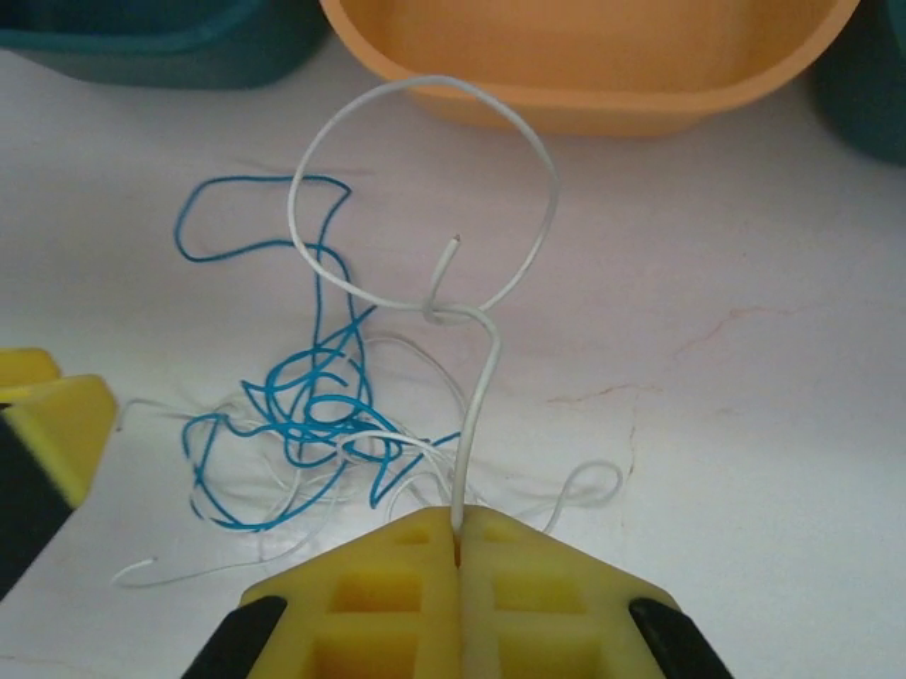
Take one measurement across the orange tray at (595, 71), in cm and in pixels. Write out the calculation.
True size ≈ 12.6 cm
Edge pixels: (370, 68), (804, 68)
Size in the image = 804 − 370 = 434 px
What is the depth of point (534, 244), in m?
0.229
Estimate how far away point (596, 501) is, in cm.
23.2
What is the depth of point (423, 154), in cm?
23.4
